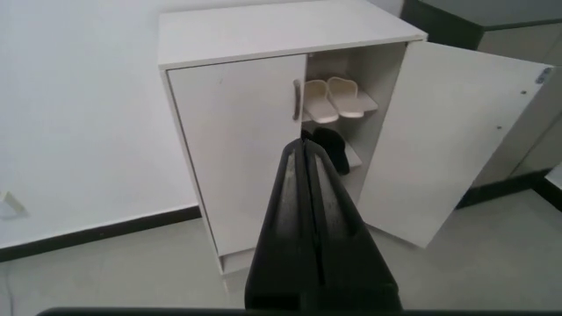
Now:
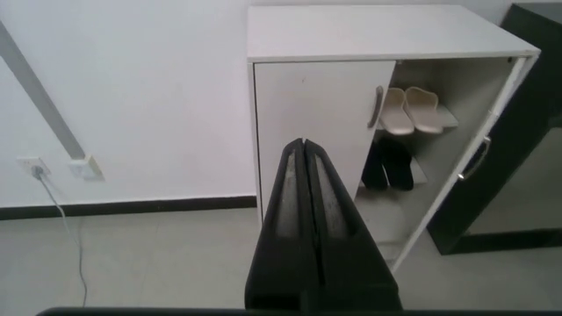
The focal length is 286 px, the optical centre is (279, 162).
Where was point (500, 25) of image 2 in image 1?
[399, 14]
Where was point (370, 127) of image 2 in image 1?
[295, 120]
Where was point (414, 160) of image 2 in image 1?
[347, 145]
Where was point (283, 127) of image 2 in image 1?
[210, 131]
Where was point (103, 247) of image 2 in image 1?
[39, 289]
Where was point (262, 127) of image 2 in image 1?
[189, 134]
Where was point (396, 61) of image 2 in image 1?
[307, 54]
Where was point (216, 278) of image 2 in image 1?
[174, 295]
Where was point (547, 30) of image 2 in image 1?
[434, 16]
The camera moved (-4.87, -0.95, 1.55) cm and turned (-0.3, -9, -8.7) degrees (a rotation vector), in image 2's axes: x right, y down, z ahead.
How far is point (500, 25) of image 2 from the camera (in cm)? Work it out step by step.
In image 1: (399, 14)
Lens distortion: small
With the camera's turn undone = (399, 14) rotated by (0.3, 9, 8.7) degrees = (480, 24)
Parallax in x = 480 - 500 = -20 px
Pixels from centre = 480 - 279 = 201 px
Depth = (focal length * move right - pixels from centre * move ahead) / parallax = (286 * (-4.87) - 201 * 1.55) / (-20) = (-1392.82 - 311.55) / (-20) = -1704.37 / (-20) = 85.2 cm
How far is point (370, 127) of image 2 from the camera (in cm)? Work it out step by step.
In image 1: (295, 120)
Lens distortion: small
With the camera's turn undone = (295, 120) rotated by (0.3, 9, 8.7) degrees = (347, 124)
Parallax in x = 347 - 370 = -23 px
Pixels from centre = 347 - 279 = 68 px
Depth = (focal length * move right - pixels from centre * move ahead) / parallax = (286 * (-4.87) - 68 * 1.55) / (-23) = (-1392.82 - 105.4) / (-23) = -1498.22 / (-23) = 65.1 cm
